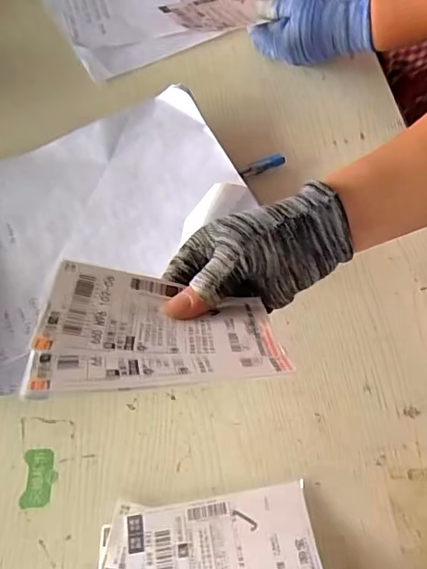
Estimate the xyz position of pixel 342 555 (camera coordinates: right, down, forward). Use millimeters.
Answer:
(91, 190, 333)

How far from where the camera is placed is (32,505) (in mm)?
342

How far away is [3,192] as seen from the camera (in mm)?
441

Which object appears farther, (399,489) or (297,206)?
(399,489)

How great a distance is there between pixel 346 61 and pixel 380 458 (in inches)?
16.79

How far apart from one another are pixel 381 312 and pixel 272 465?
16.5 centimetres

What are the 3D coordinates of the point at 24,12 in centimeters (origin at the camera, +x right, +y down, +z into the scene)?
(-22.7, -32.7, 56.3)

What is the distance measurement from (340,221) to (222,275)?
0.086 metres

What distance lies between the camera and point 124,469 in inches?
13.93

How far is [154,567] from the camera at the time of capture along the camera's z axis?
12.55 inches

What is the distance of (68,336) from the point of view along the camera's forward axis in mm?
248

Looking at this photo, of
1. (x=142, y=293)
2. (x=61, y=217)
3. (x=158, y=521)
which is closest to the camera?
(x=142, y=293)

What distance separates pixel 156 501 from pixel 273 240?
208 millimetres

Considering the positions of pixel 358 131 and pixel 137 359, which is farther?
pixel 358 131

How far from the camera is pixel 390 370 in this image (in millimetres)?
394

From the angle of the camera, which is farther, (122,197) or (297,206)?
(122,197)

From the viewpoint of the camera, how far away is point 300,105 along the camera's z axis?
518 millimetres

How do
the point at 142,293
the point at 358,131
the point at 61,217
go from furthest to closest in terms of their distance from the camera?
the point at 358,131 > the point at 61,217 > the point at 142,293

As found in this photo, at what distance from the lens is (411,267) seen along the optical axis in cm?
43.2

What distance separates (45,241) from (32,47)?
25.5cm

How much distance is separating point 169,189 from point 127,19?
25.0 centimetres

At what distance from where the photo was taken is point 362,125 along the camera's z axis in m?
0.509

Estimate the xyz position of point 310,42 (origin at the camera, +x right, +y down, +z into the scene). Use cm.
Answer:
(10.1, -25.2, 48.5)
